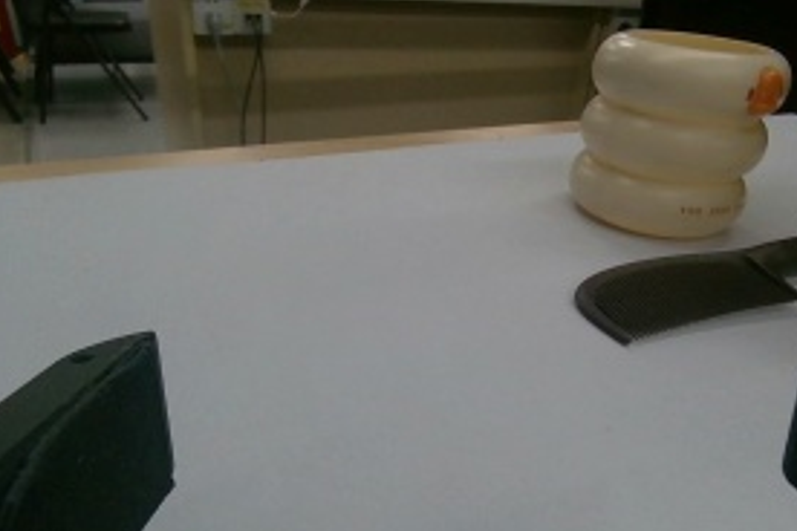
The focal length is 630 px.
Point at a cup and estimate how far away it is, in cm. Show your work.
Location: (691, 88)
Endpoints: (585, 114), (763, 152)
Size in the image = sqrt((763 - 585)**2 + (152 - 114)**2) = 182 px
Actual size ~ 9.7 cm
Distance from the camera = focal length * actual size / size in the image = 630 * 9.7 / 182 = 33.6 cm
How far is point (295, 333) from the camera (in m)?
0.25
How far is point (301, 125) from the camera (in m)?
1.60
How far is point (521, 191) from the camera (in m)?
0.41
